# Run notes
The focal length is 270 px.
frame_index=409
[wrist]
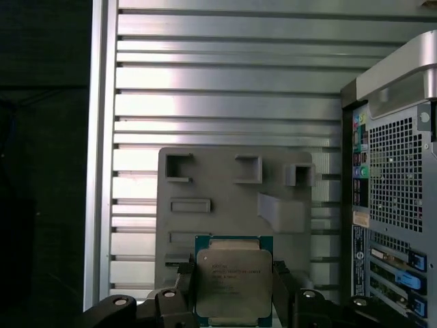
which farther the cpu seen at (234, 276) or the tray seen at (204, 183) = The tray.
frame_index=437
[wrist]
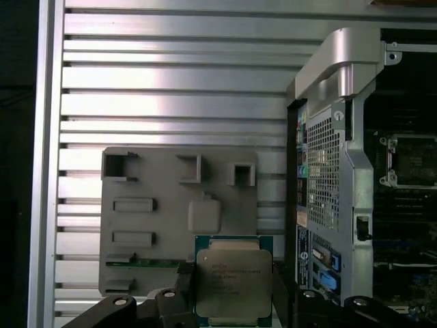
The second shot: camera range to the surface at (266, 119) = 39 cm.
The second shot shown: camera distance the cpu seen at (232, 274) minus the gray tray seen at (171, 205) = -23 cm.
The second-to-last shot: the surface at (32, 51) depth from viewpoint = 124 cm.
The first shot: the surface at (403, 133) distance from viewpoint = 27 cm.
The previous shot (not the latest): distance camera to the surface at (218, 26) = 40 cm.
